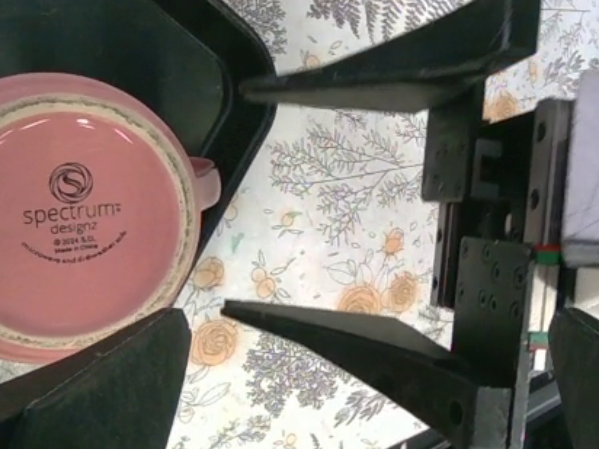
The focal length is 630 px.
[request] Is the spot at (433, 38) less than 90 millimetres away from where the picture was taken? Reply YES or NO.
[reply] NO.
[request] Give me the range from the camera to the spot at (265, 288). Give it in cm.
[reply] Approximately 37.4 centimetres.
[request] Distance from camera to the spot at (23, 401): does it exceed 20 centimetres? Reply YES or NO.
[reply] NO.
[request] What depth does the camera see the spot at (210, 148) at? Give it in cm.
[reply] Approximately 34.0 centimetres.
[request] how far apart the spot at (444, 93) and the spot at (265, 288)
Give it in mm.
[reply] Approximately 197 millimetres.
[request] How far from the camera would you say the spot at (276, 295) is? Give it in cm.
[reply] Approximately 37.9 centimetres.
